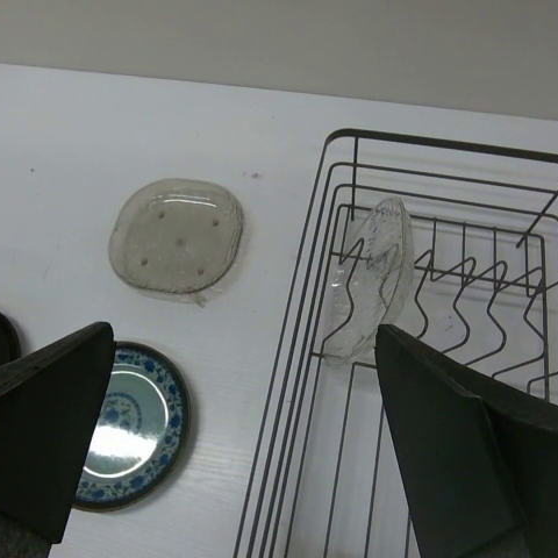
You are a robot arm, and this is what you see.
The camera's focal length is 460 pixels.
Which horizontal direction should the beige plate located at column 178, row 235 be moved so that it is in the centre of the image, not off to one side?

right

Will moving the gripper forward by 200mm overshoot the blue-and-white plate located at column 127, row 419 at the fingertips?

yes

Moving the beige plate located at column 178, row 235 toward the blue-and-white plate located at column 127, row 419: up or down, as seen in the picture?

down

